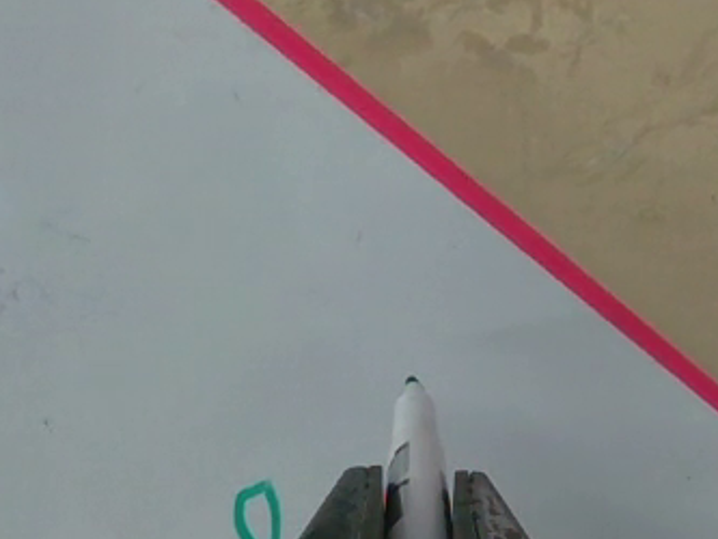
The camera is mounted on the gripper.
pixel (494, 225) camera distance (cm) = 22.4
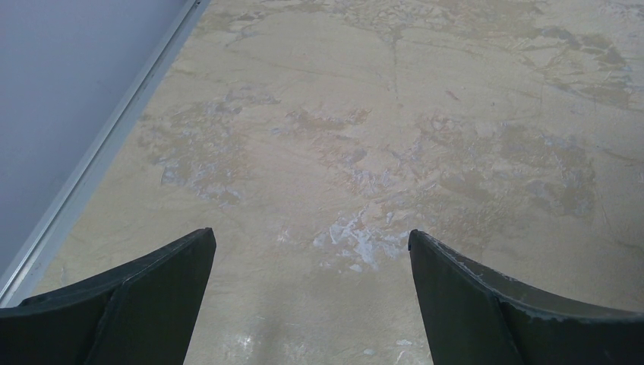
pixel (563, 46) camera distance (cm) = 32.8
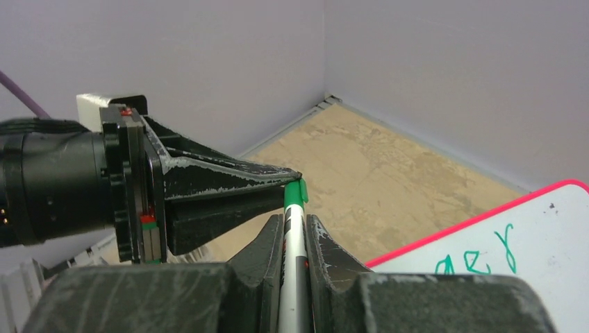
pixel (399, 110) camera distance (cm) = 68.8
